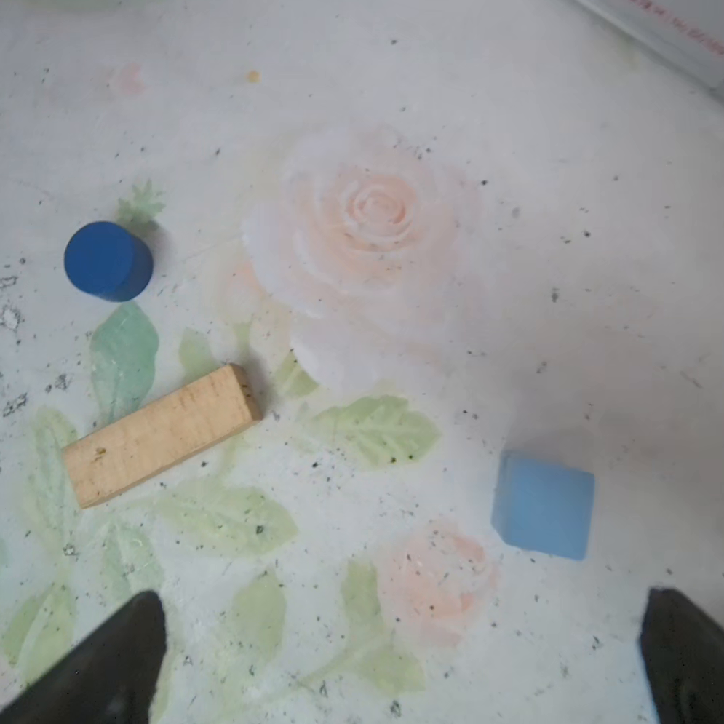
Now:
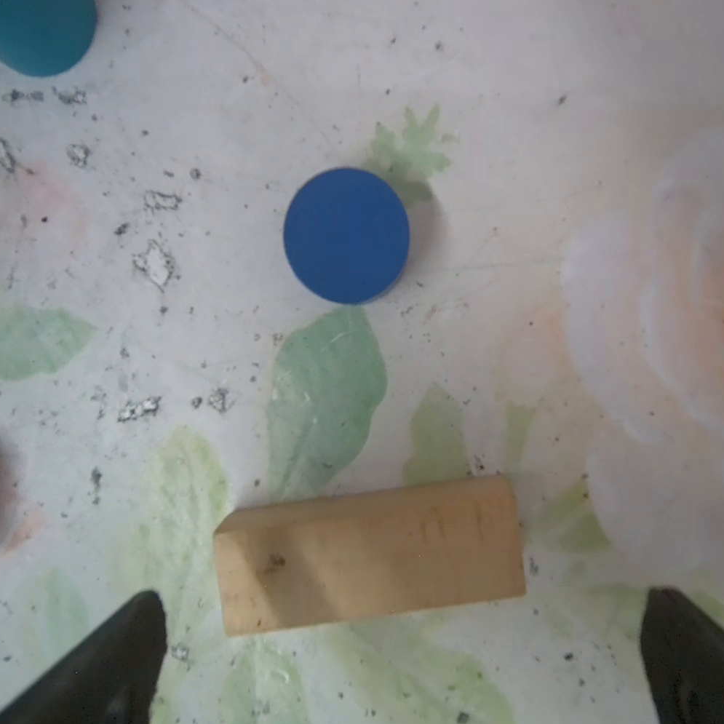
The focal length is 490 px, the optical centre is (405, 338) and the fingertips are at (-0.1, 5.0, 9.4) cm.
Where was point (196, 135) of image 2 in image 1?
[18, 240]
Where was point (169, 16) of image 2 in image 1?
out of view
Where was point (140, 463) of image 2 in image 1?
[21, 437]
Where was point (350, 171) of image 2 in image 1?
[93, 224]
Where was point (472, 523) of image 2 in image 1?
[210, 388]
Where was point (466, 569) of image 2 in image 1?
[213, 416]
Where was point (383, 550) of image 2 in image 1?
[162, 423]
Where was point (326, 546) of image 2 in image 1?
[127, 432]
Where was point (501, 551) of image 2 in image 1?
[230, 398]
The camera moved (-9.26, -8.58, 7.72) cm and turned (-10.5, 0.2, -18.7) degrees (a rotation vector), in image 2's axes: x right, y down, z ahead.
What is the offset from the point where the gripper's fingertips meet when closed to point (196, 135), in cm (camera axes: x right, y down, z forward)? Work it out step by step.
Match in image 1: (18, 240)
Lens distortion: small
Corrected for the turn = (18, 240) rotated by (10.5, -0.2, 18.7) degrees = (55, 10)
Shift in x = 55 - 196 = -141 px
Pixels from centre = 55 - 405 = -350 px
Depth = (focal length × move right - pixels from centre × move ahead) / shift = (490 × (-9.26) - (-350) × 7.72) / (-141) = (-4537.4 - (-2702)) / (-141) = -1835.4 / (-141) = 13.0 cm
Right of the camera ≈ -5.5 cm
Down from the camera ≈ -5.1 cm
Offset = (right, down, depth) - fingertips = (-5.5, -5.1, 13.0) - (-0.1, 5.0, 9.4) = (-5.4, -10.1, 3.6) cm
If I closed now, would that point be between the fingertips? no
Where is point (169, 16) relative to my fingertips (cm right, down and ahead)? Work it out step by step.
Match in image 1: out of view, so can't triangulate
Depth ≈ 12.8 cm
Right of the camera ≈ -6.2 cm
Down from the camera ≈ -7.9 cm
Offset = (right, down, depth) - fingertips = (-6.2, -7.9, 12.8) - (-0.1, 5.0, 9.4) = (-6.1, -12.9, 3.4) cm
If I closed now, would that point be between the fingertips? no
